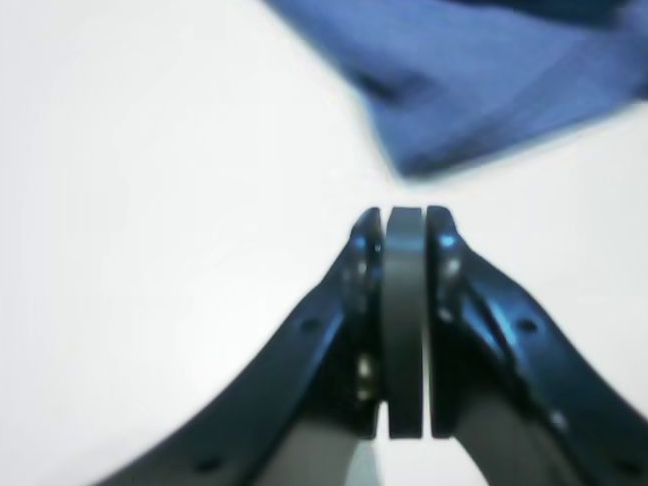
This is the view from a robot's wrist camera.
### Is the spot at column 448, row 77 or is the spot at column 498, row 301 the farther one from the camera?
The spot at column 448, row 77

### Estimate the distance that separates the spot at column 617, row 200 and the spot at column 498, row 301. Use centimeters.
19.5 centimeters

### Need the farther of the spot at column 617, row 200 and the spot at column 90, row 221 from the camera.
The spot at column 617, row 200

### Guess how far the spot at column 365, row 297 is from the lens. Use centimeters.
9.5 centimeters

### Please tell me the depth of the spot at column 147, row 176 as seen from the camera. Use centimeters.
21.9 centimeters

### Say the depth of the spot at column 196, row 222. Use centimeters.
21.3 centimeters

